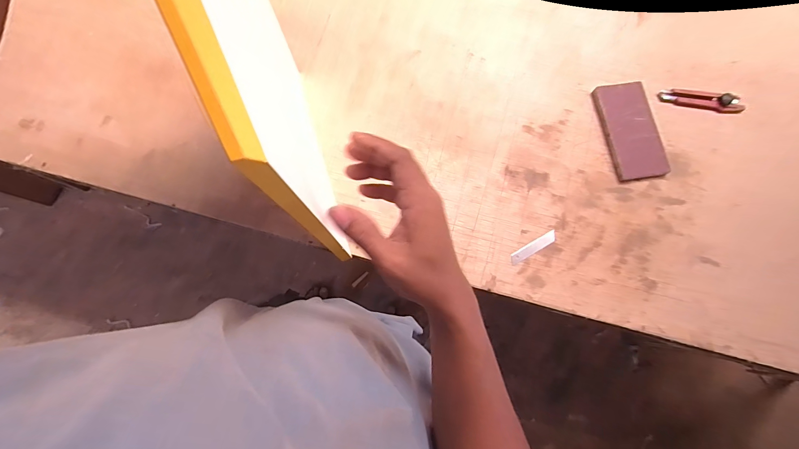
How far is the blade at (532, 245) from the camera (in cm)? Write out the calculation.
Edge pixels: (510, 261), (555, 234)
True size parallel to the image plane: about 9.1 cm
Apparent size = sqrt((555 - 510)^2 + (261 - 234)^2) = 52 px
Focal length: about 340 px
Distance from the camera = focal length * true size / apparent size = 340 * 9.1 / 52 = 59.5 cm
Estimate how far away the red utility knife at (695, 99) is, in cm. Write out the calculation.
Edge pixels: (657, 97), (743, 104)
True size parallel to the image plane: about 16.6 cm
Apparent size = sqrt((743 - 657)^2 + (104 - 97)^2) = 86 px
Distance from the camera = focal length * true size / apparent size = 340 * 16.6 / 86 = 65.6 cm
